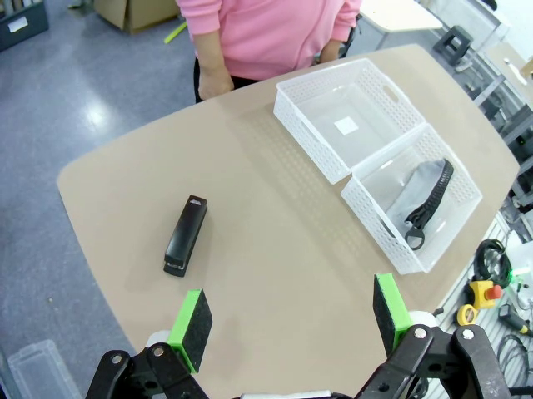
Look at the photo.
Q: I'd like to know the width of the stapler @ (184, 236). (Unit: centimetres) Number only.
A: 3.2
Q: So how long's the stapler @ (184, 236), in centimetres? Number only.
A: 12.2
